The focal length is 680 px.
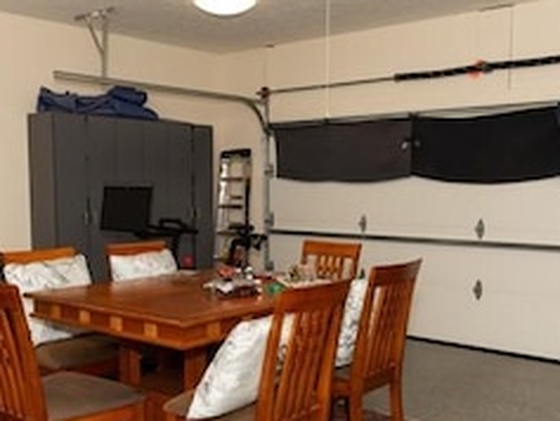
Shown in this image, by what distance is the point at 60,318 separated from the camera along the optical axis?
296cm

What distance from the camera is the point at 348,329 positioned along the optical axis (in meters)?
2.98

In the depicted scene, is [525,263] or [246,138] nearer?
[525,263]

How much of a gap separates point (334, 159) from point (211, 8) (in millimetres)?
2277

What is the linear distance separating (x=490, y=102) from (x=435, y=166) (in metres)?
0.68

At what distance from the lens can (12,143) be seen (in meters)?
5.66

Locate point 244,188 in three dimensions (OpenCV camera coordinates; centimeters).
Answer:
(-39, -23, 730)

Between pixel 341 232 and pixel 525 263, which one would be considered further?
pixel 341 232

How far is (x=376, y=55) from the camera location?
20.5 ft

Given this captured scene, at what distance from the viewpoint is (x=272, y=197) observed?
7112 mm

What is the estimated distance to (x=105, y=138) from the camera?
585 cm

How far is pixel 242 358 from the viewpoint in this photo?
2.22 meters

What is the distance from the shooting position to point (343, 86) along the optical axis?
6.50m

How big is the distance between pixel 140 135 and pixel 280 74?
1.73m

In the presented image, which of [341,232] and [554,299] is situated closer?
[554,299]

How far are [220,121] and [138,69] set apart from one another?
1.19 meters

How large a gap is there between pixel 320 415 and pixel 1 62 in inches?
172

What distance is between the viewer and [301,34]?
650 cm

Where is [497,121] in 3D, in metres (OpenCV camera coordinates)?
(1.73, -0.69, 5.44)

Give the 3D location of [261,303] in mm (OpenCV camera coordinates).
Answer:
(-81, 397, 2811)

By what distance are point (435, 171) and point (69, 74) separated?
3291 mm
